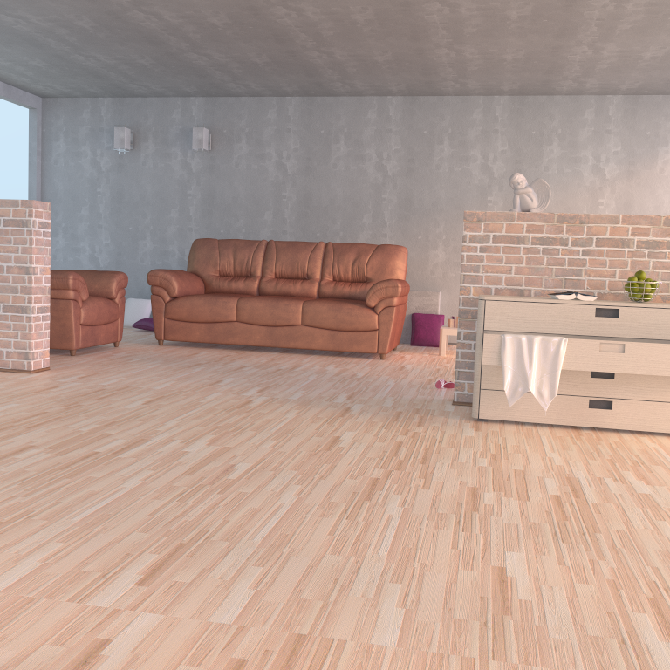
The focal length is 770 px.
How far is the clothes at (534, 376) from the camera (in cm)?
350.9
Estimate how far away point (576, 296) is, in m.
3.785
